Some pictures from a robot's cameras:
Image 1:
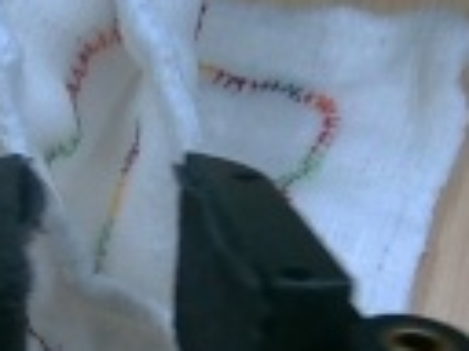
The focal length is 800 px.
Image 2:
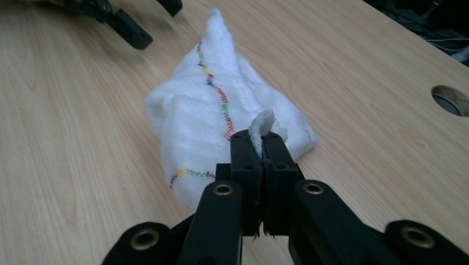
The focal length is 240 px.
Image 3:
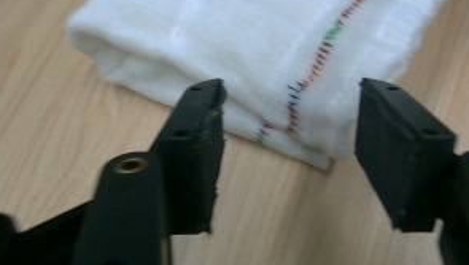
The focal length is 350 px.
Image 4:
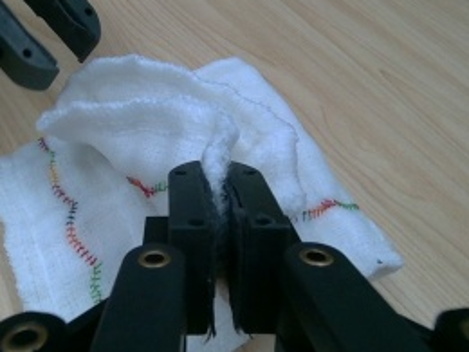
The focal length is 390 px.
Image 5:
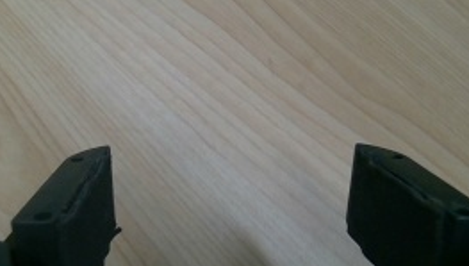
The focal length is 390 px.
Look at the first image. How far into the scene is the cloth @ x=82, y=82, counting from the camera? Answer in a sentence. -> Seen from the camera, the cloth @ x=82, y=82 lies at a depth of 11.5 centimetres.
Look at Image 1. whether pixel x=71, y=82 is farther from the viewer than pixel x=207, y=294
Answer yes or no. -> Yes
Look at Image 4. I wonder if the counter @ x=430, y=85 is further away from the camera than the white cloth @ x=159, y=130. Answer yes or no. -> Yes
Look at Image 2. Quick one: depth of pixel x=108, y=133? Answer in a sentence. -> The estimated depth of pixel x=108, y=133 from the camera is 20.7 centimetres.
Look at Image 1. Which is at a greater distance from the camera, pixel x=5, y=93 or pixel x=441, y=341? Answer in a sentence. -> Between pixel x=441, y=341 and pixel x=5, y=93, the one that lies farther from the camera is pixel x=5, y=93.
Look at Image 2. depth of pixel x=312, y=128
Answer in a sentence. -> The estimated depth of pixel x=312, y=128 from the camera is 23.7 centimetres.
